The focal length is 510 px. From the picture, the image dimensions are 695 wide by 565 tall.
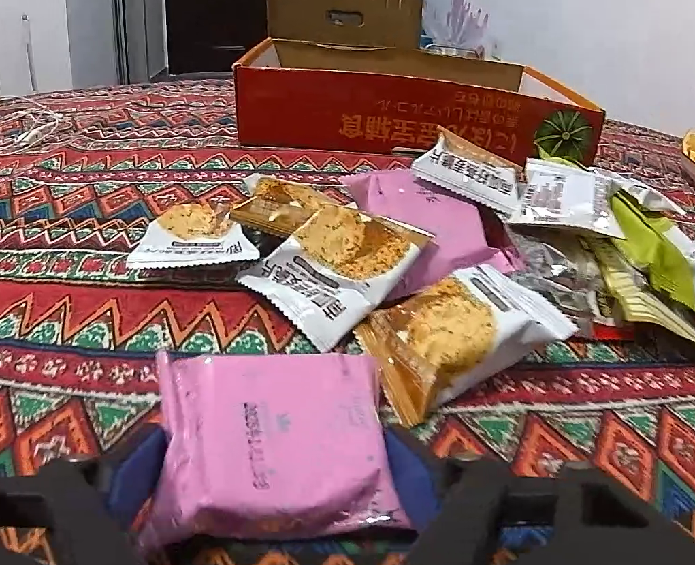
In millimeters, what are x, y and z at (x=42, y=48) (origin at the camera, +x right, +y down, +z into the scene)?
(-1606, -1321, 2203)

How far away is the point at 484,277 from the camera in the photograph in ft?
0.707

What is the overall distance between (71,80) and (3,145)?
2.446m

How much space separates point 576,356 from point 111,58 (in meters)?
3.580

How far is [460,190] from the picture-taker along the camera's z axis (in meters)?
0.276

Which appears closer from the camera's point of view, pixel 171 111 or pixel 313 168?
pixel 313 168

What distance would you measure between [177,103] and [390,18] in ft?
2.753

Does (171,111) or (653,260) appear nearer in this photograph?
(653,260)

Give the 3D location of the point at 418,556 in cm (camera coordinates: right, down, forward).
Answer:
(1.1, 3.9, 6.6)

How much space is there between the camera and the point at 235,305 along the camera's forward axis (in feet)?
0.760

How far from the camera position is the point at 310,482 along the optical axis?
12.8cm

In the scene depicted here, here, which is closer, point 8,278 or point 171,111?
point 8,278

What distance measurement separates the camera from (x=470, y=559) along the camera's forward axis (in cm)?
6.5

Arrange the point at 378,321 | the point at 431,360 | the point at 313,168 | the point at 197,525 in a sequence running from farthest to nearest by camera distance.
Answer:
the point at 313,168 > the point at 378,321 > the point at 431,360 > the point at 197,525

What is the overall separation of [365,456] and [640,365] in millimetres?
167

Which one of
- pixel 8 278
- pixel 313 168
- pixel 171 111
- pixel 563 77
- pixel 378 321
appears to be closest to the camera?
pixel 378 321

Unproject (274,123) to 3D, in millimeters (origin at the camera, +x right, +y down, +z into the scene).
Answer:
(-56, -128, 393)

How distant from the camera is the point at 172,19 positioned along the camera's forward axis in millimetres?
4118

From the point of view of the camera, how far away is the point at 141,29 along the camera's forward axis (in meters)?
3.582

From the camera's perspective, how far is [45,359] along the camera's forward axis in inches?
7.35

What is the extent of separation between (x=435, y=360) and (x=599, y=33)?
137.3 centimetres

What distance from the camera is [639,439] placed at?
18.2 cm

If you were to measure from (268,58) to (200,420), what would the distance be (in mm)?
486
